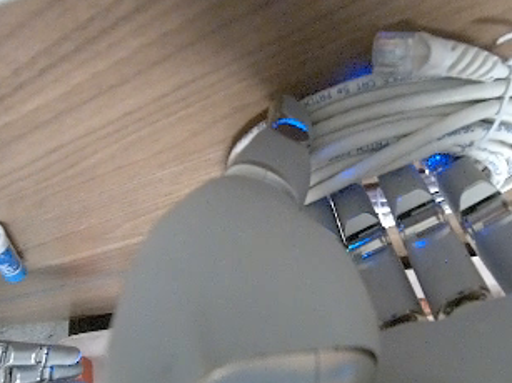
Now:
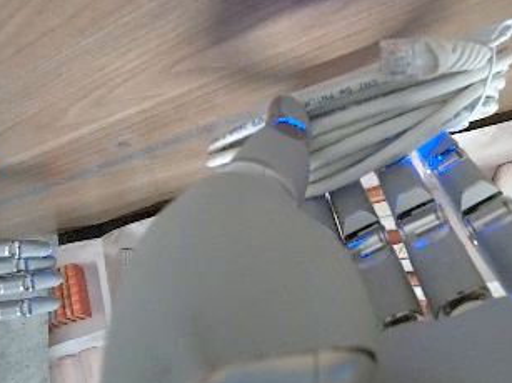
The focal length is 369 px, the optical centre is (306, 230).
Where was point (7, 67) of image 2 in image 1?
[74, 191]
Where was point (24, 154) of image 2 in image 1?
[62, 258]
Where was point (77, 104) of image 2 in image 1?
[132, 220]
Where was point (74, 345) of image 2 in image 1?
out of view
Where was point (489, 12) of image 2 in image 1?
out of view
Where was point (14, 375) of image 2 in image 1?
out of view
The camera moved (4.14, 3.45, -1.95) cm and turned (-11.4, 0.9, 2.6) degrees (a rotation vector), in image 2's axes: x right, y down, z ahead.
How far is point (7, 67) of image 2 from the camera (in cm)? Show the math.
Same point in image 1: (74, 191)
Lens distortion: small, but non-square pixels can throw off triangulation
Estimated depth: about 22.3 cm
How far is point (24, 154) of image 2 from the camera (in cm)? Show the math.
Same point in image 1: (62, 258)
Lens distortion: small, but non-square pixels can throw off triangulation
Estimated depth: about 36.0 cm
